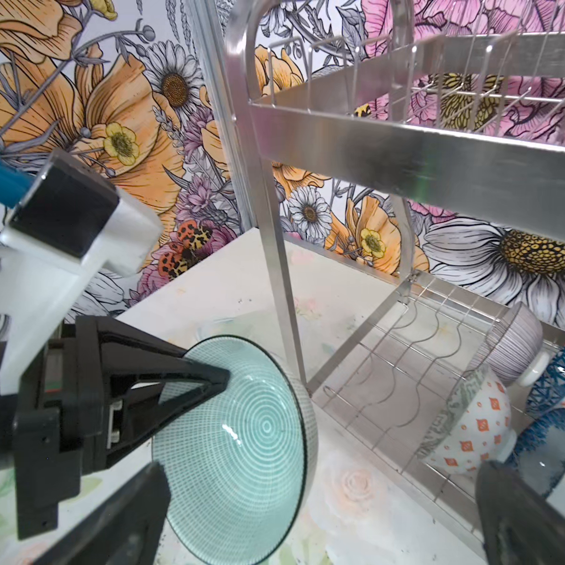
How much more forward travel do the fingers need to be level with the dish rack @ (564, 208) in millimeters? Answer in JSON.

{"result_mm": 51}

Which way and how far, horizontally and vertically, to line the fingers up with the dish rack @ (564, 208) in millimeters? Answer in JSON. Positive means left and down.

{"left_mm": -88, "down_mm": -64}

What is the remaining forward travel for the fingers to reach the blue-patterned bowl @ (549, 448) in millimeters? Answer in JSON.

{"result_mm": 162}

